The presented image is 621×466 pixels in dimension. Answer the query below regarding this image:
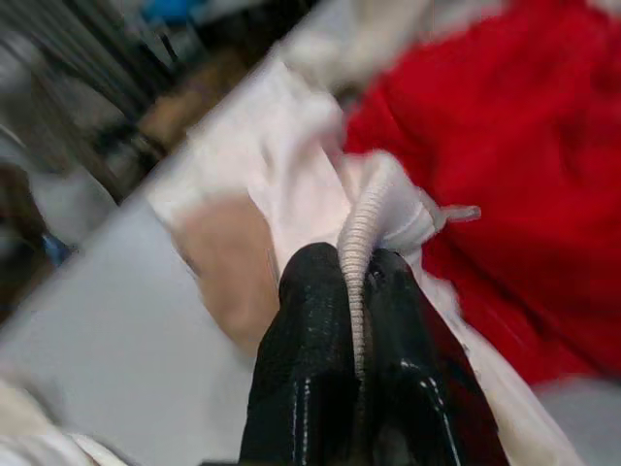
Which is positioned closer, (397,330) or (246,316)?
(397,330)

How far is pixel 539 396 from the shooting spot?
16.6 centimetres

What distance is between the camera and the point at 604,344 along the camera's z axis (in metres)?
0.145

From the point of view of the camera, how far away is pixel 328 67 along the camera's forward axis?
378 mm

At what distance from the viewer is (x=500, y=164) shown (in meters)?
0.173

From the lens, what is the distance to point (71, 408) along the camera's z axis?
0.327 meters

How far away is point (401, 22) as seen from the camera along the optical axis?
0.324m

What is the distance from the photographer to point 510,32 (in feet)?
0.742

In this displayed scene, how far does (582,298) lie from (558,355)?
0.094 feet

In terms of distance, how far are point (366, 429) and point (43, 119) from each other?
4.139 feet

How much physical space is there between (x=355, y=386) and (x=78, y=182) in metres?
1.178

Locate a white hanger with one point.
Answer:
(460, 214)

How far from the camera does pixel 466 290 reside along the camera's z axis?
0.188 m

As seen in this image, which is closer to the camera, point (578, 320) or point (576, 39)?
point (578, 320)

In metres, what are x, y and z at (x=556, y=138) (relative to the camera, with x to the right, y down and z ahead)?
(0.105, -0.043, 0.172)

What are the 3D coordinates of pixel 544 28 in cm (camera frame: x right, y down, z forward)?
(12.7, -11.5, 21.8)

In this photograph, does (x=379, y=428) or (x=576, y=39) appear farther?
(x=576, y=39)

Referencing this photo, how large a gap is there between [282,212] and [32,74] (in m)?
1.046
